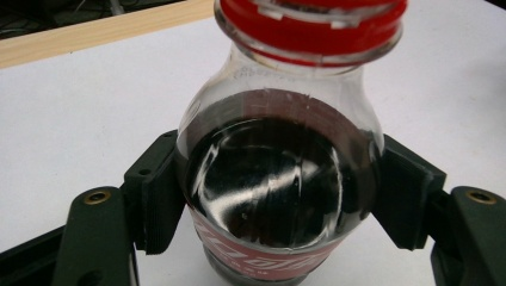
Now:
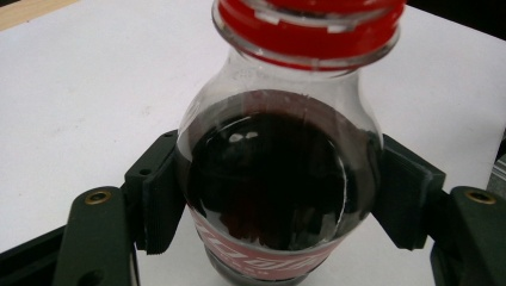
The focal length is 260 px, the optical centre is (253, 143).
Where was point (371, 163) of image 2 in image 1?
on the gripper
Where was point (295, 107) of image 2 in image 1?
moved
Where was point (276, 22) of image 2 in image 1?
moved
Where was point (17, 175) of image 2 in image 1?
hidden
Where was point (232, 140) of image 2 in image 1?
moved
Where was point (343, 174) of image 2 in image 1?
moved
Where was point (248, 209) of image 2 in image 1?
moved
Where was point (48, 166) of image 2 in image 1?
hidden
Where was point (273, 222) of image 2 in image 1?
moved
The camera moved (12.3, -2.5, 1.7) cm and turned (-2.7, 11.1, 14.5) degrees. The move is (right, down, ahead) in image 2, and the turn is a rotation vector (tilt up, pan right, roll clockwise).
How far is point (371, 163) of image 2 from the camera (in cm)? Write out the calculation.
Same point in image 1: it moves with the camera, so can't triangulate
Depth ~ 7.8 cm
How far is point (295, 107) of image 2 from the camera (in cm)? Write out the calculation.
Same point in image 1: it moved, so can't triangulate
Depth ~ 6.7 cm
